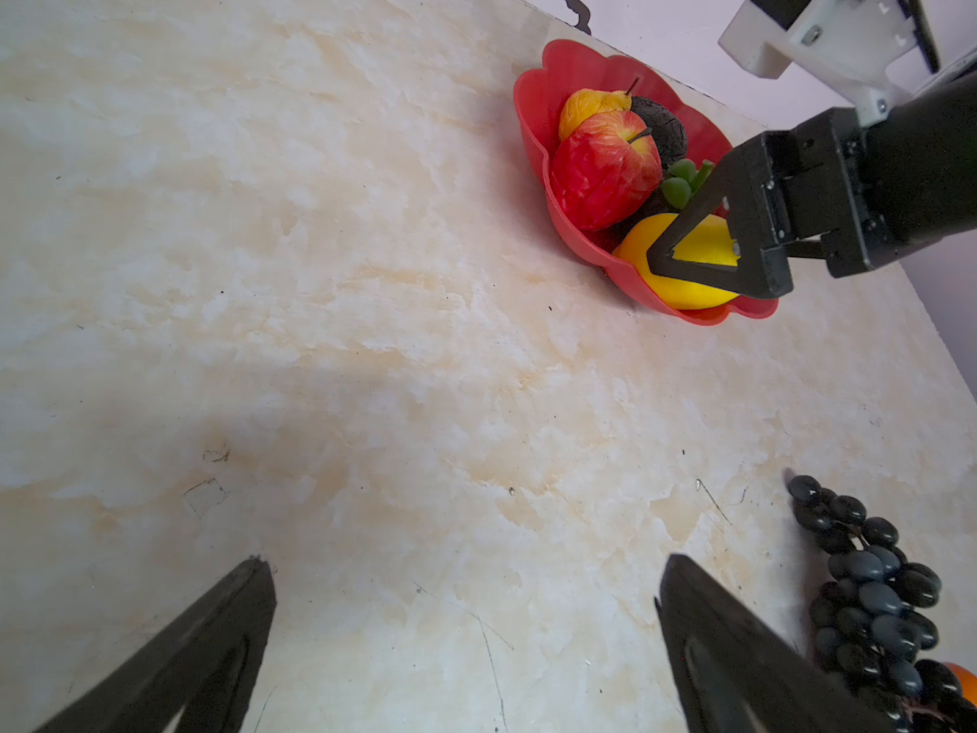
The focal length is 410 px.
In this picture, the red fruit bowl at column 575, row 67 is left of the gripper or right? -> right
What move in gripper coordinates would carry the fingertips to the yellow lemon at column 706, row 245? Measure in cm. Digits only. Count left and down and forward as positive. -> [-14.7, -3.0, 18.3]
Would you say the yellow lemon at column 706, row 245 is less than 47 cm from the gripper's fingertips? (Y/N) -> Y
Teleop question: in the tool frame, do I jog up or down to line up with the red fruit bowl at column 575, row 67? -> up
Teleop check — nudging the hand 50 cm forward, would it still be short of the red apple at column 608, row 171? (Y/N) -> N
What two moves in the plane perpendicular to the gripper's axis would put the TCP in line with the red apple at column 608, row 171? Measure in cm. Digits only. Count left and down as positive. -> [-9.8, -6.5]
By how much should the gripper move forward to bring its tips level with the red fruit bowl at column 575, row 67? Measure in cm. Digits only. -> 33.4
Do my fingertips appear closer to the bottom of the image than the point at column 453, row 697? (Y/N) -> N
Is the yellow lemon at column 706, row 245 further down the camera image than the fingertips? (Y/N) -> N
